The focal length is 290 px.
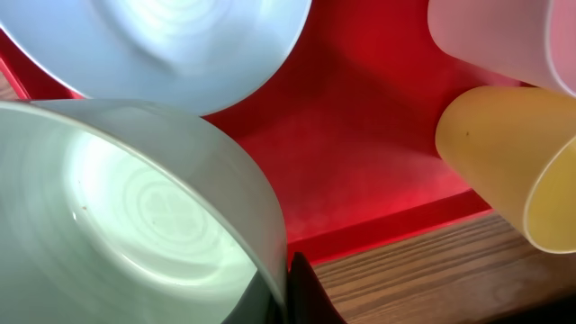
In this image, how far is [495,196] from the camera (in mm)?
142

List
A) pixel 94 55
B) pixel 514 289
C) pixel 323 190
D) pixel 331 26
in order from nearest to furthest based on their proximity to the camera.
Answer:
pixel 94 55 < pixel 331 26 < pixel 323 190 < pixel 514 289

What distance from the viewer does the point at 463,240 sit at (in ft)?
0.819

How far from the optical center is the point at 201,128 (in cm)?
9.3

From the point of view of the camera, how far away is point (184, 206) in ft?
0.400

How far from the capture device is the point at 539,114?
0.128 metres

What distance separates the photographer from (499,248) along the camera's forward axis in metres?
0.261

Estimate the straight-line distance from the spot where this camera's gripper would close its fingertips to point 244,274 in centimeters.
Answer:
3.2

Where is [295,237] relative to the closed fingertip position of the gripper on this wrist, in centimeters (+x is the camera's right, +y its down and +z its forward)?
(0.6, 2.2, 12.5)

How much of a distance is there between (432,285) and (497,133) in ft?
0.601

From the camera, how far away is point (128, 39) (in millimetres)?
143

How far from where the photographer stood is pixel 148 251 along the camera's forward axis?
13.2 centimetres

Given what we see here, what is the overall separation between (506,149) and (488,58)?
4.3 centimetres

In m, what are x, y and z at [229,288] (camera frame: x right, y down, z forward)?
(-0.025, 0.054, 0.125)

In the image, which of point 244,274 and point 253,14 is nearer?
point 244,274

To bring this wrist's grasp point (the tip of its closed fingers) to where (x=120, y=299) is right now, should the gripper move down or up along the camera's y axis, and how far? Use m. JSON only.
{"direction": "down", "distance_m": 0.026}

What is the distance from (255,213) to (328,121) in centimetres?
11.9

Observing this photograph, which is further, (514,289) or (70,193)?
(514,289)

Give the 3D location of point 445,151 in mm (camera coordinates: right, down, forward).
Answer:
(101, -7, 188)

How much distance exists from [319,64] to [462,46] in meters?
0.072

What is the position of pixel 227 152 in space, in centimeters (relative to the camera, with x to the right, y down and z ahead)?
(-1.9, -0.3, 9.0)

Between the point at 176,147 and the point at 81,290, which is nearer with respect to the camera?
the point at 176,147

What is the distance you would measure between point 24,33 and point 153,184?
2.81 inches

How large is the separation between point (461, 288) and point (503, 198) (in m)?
0.186

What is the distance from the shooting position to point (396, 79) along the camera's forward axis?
179 mm

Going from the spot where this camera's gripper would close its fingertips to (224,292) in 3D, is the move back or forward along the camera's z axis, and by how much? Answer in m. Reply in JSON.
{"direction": "forward", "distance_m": 0.031}

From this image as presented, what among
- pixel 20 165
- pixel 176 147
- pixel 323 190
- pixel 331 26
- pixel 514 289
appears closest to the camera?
pixel 176 147
